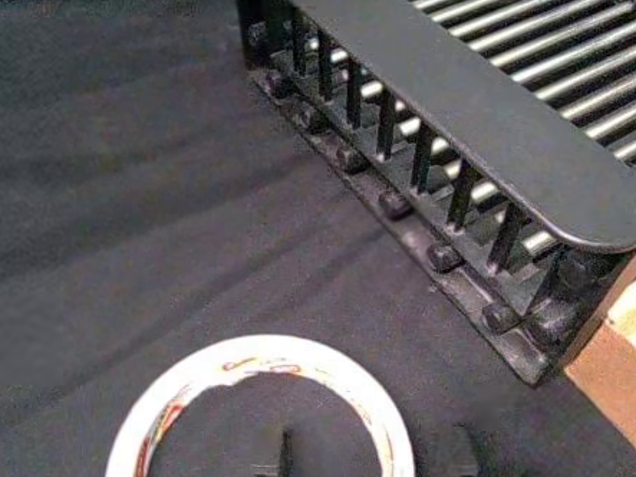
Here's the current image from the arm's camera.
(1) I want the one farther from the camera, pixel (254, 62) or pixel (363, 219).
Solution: Pixel (254, 62)
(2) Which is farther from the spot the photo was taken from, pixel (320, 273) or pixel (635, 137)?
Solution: Pixel (635, 137)
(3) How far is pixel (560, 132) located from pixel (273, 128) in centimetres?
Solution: Around 16.4 centimeters
